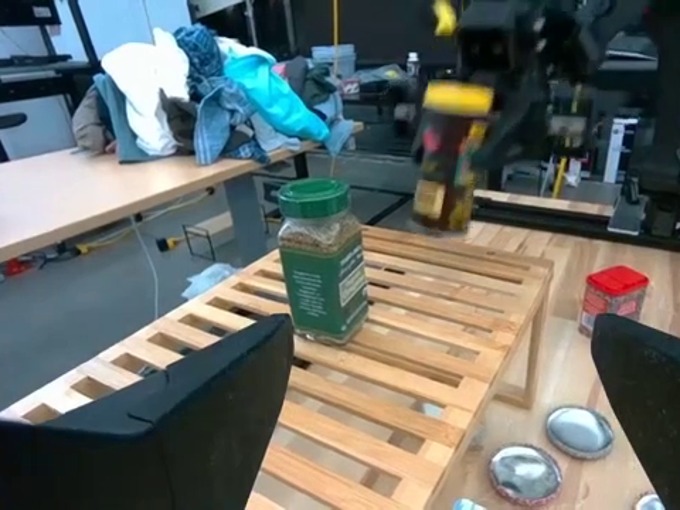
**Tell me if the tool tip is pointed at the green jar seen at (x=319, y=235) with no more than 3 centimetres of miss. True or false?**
False.

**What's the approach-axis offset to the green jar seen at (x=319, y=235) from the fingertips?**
Approximately 174 millimetres.

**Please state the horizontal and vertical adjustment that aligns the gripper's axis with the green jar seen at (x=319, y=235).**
59 millimetres left, 28 millimetres down.

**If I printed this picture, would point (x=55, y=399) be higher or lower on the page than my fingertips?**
Lower.

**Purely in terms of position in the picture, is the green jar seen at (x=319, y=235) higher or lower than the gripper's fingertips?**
Higher.

